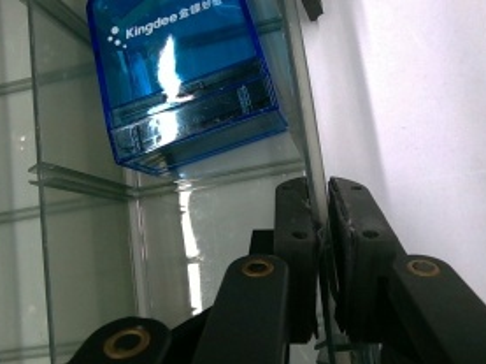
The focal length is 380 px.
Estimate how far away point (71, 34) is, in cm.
11.3
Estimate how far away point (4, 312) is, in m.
0.134
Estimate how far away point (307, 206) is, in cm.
9.2
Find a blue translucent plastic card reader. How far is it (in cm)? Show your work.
Pixel: (185, 83)
Edge pixels: (102, 91), (263, 59)
Size in pixels = sqrt((263 - 102)^2 + (91 - 59)^2) = 164 px
Real size: about 4.9 cm
Distance = focal length * real size / size in pixels = 380 * 4.9 / 164 = 11.4 cm
